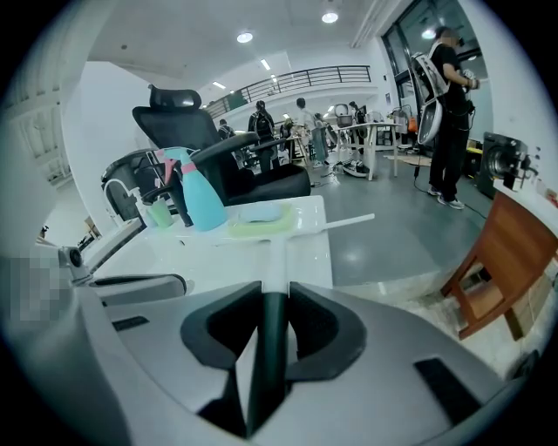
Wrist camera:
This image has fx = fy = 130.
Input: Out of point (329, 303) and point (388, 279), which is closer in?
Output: point (329, 303)
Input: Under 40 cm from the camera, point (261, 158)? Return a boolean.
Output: false
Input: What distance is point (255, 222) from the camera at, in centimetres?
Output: 24.0
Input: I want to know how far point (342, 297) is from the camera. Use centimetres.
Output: 7.3
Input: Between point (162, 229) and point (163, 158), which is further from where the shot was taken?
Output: point (162, 229)
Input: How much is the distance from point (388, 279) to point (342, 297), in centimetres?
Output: 68.8
